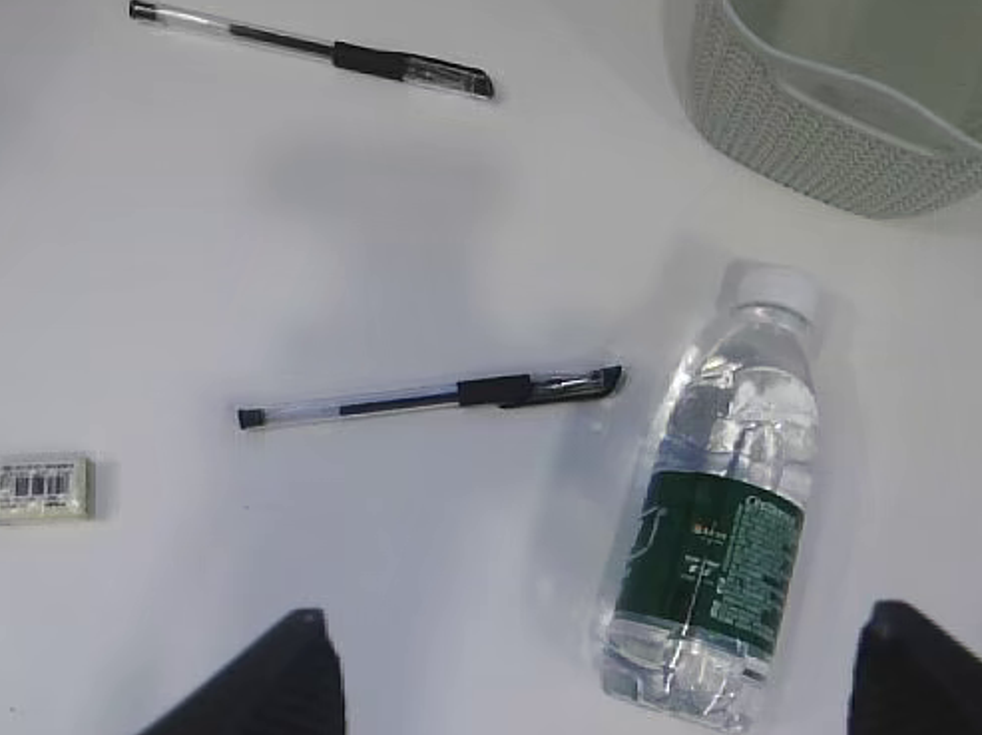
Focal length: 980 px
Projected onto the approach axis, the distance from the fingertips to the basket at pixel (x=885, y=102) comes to 263 millimeters.
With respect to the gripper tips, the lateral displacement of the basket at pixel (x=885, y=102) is 109 millimeters to the right.
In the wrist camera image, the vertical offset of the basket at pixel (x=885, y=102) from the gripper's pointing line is 34 millimeters up.
